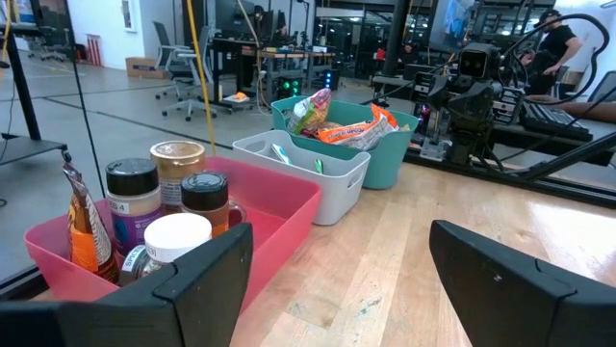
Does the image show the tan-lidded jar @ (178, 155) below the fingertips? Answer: no
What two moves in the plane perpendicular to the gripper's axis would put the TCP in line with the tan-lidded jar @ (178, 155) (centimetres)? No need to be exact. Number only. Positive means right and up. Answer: -15, -4
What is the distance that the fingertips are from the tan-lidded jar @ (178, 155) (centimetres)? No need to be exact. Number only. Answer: 27
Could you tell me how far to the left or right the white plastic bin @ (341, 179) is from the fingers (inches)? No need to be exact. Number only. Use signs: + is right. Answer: 1
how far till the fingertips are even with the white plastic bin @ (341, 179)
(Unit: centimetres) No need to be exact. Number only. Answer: 29
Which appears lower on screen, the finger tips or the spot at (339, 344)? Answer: the spot at (339, 344)
